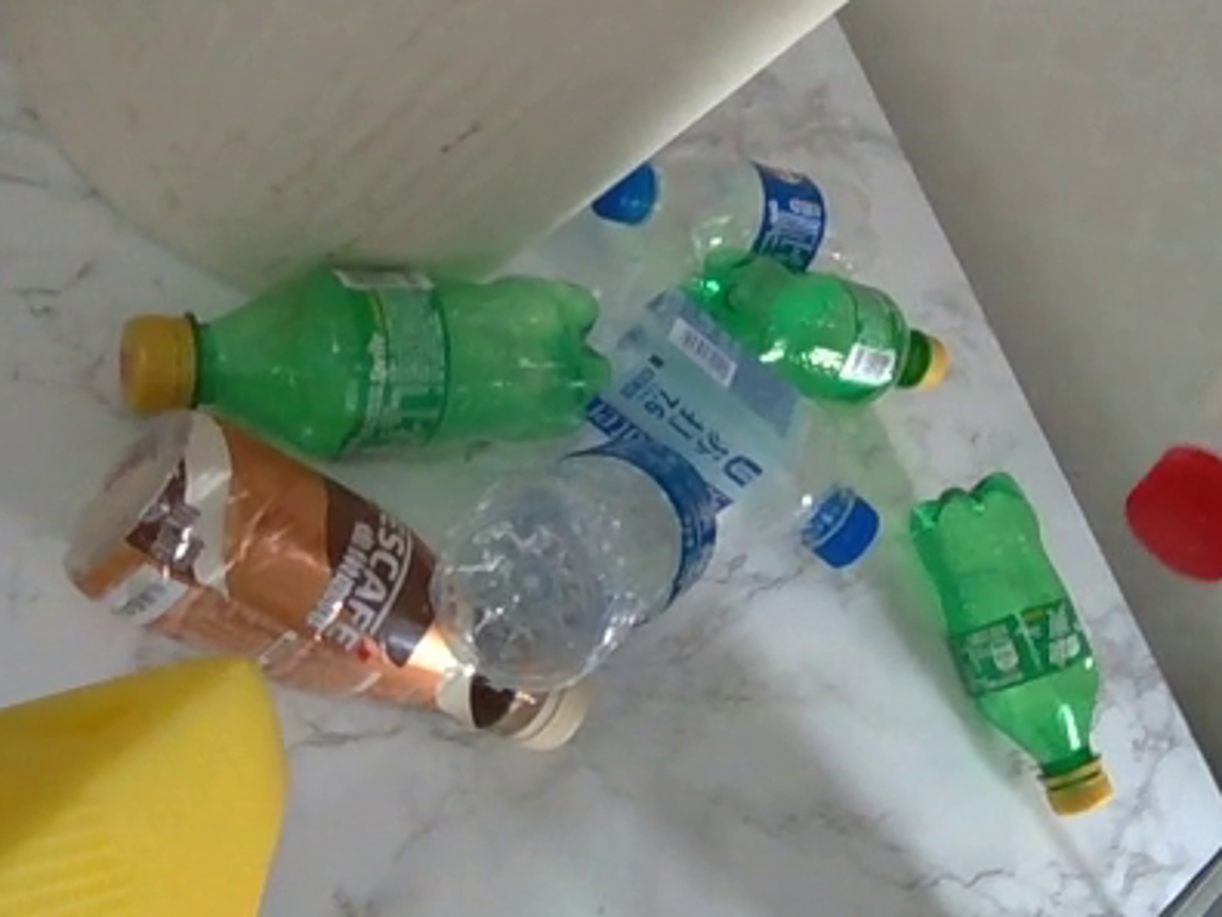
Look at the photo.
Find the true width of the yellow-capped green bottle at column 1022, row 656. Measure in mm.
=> 60 mm
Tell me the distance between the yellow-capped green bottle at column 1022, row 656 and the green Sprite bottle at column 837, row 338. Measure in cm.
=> 17.2 cm
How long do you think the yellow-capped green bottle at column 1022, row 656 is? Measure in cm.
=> 16.0 cm
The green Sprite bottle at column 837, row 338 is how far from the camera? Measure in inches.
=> 22.3 in
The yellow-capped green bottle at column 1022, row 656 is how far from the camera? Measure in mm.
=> 563 mm
